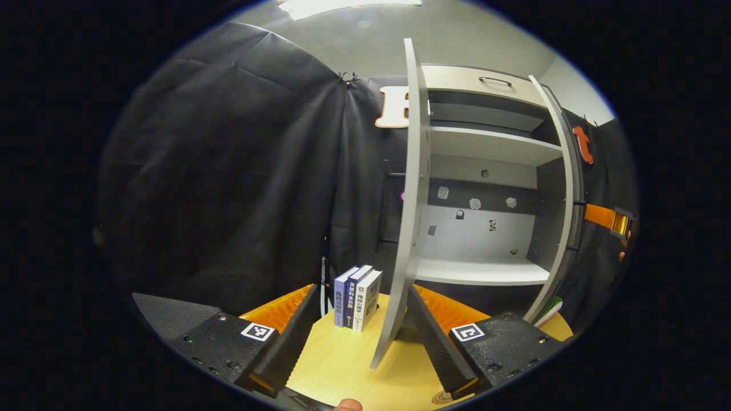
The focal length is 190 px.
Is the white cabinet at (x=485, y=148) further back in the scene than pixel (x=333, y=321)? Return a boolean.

false

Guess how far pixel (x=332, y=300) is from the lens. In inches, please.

I'd estimate 32.3 in.

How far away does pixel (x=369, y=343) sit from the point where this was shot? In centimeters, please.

45.5 cm.

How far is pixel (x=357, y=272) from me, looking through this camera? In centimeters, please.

57.2 cm, roughly.

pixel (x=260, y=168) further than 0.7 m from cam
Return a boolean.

false

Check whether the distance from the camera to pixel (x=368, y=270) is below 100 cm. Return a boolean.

true

